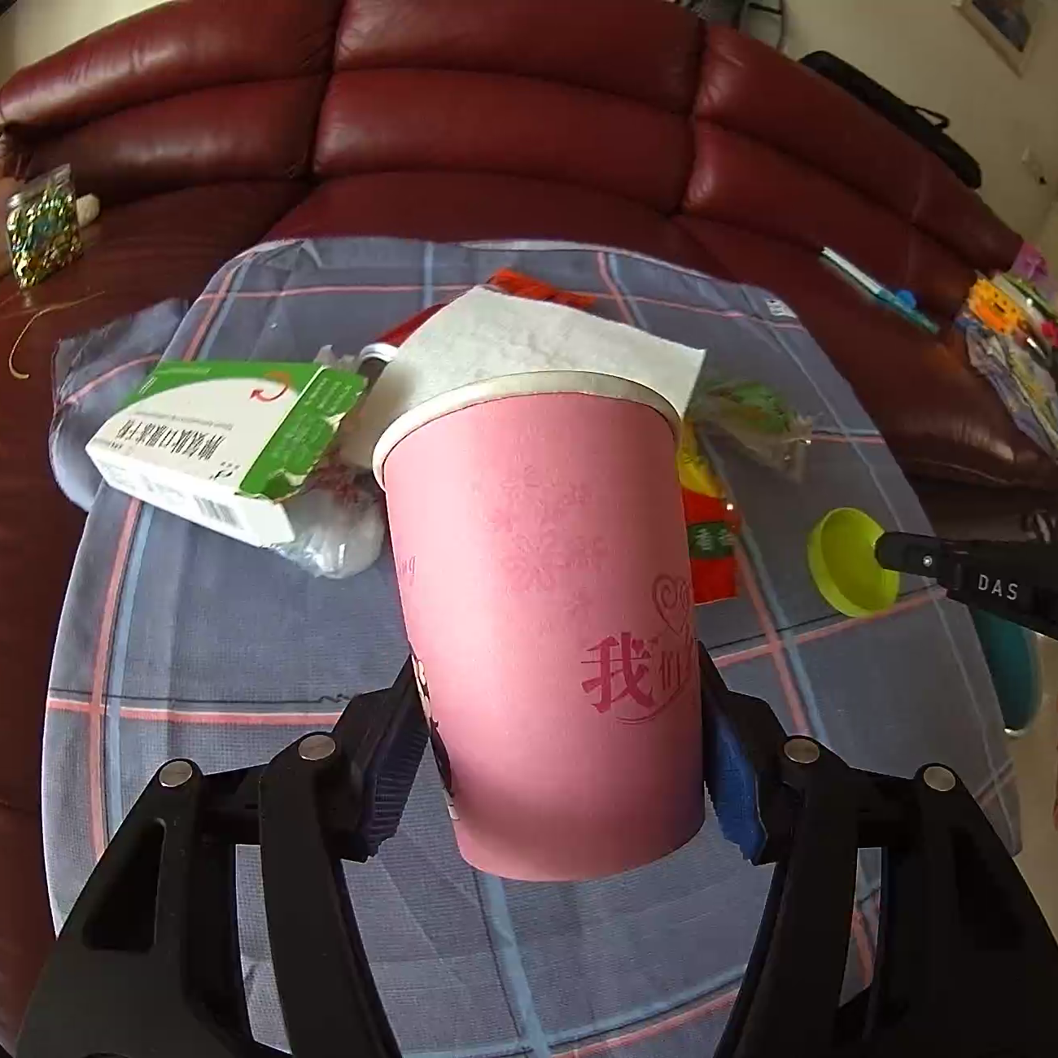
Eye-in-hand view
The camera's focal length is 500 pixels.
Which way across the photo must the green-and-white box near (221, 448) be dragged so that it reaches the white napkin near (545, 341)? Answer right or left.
right

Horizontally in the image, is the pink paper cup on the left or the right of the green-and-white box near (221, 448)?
right

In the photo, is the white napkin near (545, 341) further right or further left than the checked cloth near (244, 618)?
right

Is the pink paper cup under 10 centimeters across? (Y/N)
Y

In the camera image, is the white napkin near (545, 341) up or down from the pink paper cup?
up

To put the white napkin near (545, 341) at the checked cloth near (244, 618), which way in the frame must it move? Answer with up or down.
down

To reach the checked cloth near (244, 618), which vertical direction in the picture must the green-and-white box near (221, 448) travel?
down

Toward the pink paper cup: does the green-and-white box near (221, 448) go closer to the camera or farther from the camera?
closer

